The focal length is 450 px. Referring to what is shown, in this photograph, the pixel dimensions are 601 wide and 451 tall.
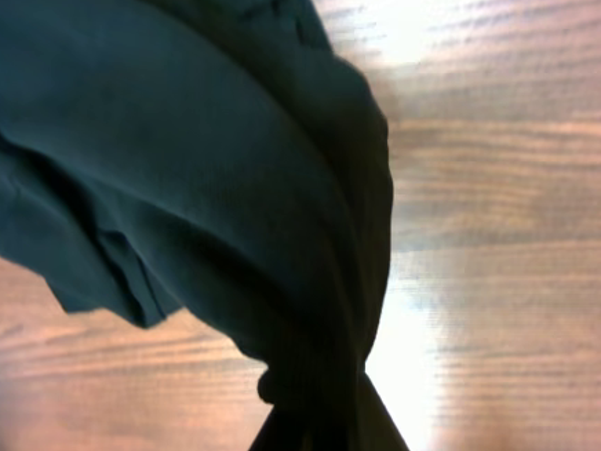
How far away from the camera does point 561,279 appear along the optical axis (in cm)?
28.5

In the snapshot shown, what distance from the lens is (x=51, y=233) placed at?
1.151ft

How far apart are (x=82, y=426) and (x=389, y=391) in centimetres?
30.6

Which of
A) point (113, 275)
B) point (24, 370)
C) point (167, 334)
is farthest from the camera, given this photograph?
point (24, 370)

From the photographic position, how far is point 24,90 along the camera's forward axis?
12.50 inches

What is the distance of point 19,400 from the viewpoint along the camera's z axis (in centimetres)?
45.2

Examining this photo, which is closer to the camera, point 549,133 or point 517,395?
point 549,133

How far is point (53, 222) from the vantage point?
34.8 cm

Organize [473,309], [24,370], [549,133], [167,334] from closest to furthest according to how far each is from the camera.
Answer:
[549,133]
[473,309]
[167,334]
[24,370]

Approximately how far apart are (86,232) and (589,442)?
41.2 cm

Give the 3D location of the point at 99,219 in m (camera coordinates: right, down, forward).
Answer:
(-0.150, -0.004, 0.345)

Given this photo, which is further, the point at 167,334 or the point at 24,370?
the point at 24,370

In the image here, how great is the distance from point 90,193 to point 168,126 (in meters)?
0.086

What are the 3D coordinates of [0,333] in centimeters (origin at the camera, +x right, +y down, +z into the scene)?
(-27.5, 9.9, 42.5)

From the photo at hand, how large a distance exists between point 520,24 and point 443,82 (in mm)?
51

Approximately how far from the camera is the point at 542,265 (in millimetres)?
285

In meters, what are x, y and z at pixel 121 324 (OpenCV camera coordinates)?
(-0.150, 0.084, 0.387)

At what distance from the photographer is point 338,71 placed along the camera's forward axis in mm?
274

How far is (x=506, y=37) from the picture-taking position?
24.8cm

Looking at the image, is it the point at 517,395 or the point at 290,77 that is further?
the point at 517,395

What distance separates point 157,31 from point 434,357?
0.962 ft

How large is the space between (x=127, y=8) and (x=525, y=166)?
10.42 inches

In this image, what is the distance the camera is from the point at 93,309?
1.217 feet
